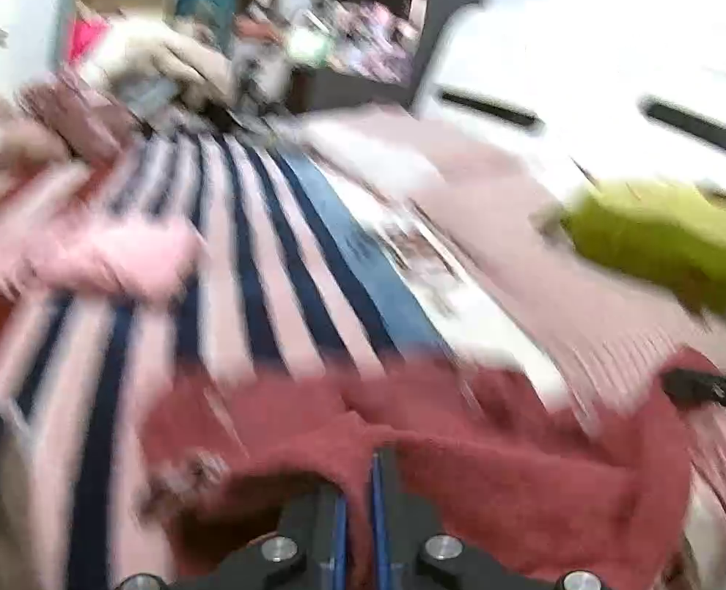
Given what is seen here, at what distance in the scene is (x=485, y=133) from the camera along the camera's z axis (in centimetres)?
123.4

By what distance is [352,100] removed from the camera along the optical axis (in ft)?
4.904

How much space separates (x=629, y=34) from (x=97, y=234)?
3.736 feet

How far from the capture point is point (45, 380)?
0.300 meters

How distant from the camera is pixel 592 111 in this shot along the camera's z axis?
2.964 ft

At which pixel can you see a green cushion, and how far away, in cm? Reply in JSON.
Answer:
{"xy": [677, 245], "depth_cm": 49.3}

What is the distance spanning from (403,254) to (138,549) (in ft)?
1.873

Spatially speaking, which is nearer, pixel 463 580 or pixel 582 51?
pixel 463 580

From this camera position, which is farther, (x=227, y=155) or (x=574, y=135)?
(x=227, y=155)

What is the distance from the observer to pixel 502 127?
3.854ft

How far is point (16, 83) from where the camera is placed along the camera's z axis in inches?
78.70

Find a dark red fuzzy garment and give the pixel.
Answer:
(508, 465)

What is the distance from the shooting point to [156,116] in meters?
1.614

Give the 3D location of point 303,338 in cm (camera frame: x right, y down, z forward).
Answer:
(-6.0, 4.4, 44.7)

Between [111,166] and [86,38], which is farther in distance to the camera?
[86,38]

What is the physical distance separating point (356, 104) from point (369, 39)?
0.767 m

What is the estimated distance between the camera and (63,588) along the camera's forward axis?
16.3 cm

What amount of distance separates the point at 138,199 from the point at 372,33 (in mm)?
1755

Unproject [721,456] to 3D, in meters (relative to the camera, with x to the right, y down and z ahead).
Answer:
(0.423, 0.174, 0.377)
